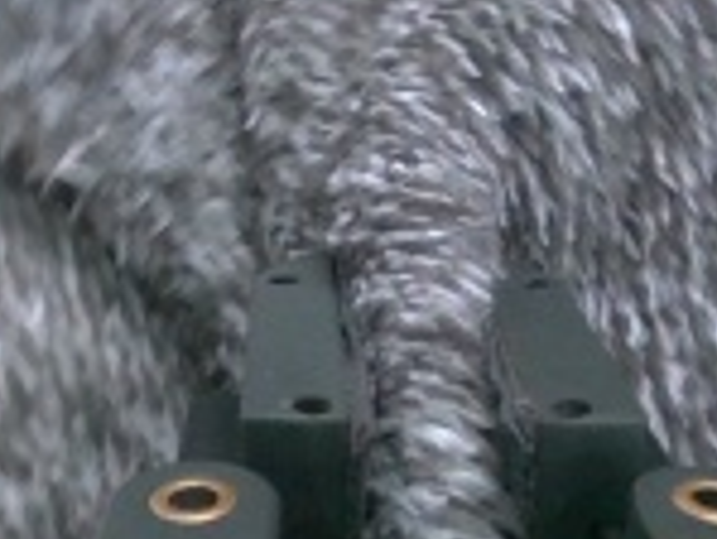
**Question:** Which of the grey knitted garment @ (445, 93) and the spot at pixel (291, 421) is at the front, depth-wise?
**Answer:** The spot at pixel (291, 421).

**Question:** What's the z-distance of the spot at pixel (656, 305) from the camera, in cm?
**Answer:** 12 cm.

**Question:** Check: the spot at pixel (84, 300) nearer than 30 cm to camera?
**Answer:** Yes.

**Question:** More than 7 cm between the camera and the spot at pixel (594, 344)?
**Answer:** Yes.

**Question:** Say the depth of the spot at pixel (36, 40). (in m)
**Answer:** 0.15 m.

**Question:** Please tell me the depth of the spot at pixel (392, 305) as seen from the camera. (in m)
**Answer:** 0.10 m.

